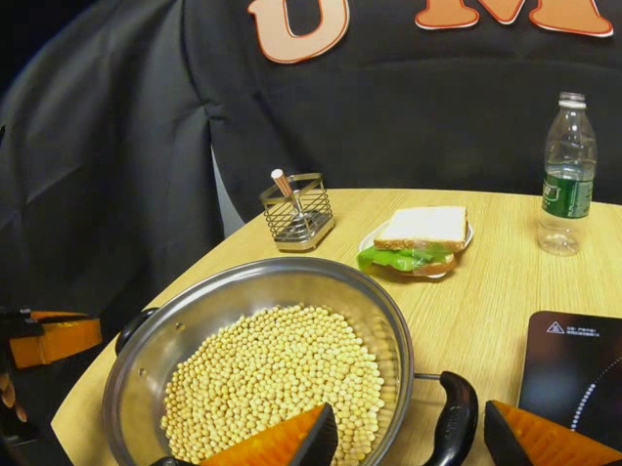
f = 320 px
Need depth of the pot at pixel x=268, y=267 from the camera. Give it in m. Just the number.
0.314
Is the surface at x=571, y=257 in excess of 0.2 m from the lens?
Yep
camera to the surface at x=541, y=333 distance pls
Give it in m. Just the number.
0.170
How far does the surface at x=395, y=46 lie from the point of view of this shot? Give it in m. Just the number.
0.479
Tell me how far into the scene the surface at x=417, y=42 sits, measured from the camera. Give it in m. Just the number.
0.451
